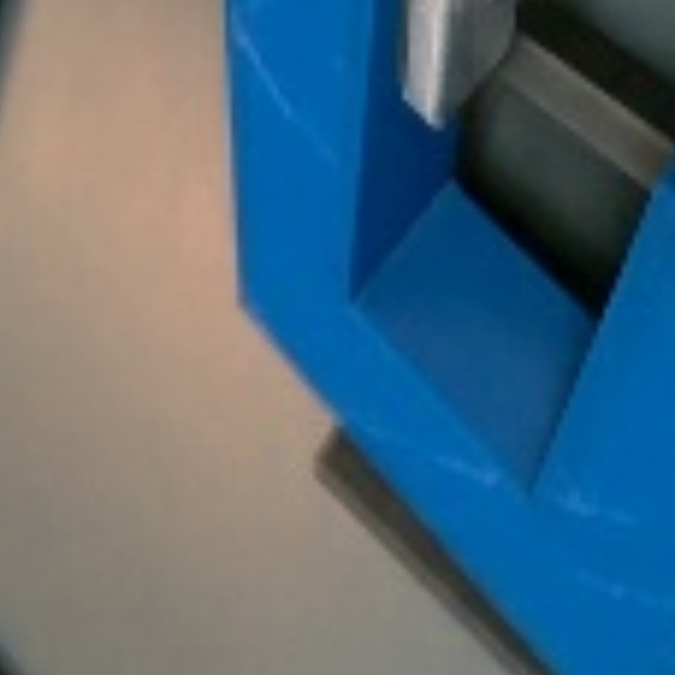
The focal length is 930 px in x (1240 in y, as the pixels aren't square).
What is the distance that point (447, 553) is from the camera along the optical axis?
19.4 cm

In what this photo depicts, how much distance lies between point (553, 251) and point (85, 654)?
18.5cm

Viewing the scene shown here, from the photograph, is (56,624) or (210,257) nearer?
(210,257)

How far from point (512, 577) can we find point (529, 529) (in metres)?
0.014

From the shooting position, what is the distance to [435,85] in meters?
0.128

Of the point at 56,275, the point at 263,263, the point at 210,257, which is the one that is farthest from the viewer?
the point at 56,275

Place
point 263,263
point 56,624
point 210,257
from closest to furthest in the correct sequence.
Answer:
1. point 263,263
2. point 210,257
3. point 56,624

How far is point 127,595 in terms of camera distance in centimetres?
29.0

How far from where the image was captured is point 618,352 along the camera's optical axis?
4.87 inches

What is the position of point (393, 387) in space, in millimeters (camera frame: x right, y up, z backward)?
(10, -7, -174)

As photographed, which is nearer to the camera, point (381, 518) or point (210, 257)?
point (381, 518)

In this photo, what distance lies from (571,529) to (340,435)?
0.205ft

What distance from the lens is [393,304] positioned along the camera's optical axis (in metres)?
0.171

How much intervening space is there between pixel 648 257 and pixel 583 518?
0.048 metres

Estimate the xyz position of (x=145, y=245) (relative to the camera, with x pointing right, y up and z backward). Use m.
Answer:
(-0.055, 0.020, -0.262)

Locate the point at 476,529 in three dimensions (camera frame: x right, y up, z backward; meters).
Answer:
(0.026, -0.026, -0.177)

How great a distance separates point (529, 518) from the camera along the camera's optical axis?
16.1 centimetres

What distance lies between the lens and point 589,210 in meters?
0.195

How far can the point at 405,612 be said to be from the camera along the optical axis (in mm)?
243

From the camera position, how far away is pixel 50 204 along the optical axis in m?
0.276

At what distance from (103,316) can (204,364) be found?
0.121 feet

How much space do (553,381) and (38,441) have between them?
188 mm

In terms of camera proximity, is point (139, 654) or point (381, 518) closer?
point (381, 518)
